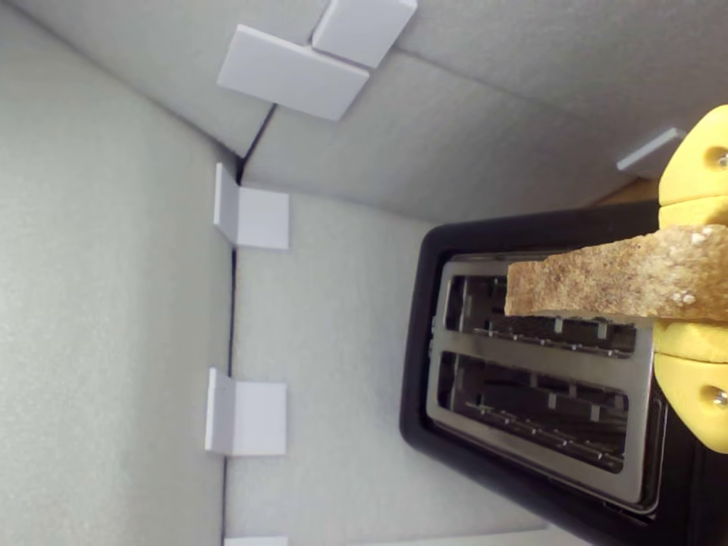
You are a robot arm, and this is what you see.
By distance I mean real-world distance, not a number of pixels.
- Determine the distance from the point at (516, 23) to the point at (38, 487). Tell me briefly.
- About 19.6 in apart.
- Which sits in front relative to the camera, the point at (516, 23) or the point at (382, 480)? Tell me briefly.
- The point at (516, 23) is nearer the lens.
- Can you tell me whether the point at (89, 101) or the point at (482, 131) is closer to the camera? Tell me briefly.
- The nearer one is the point at (89, 101).
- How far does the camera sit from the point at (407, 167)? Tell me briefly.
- Maybe 26.9 in.
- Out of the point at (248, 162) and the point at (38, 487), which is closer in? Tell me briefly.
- The point at (38, 487) is in front.
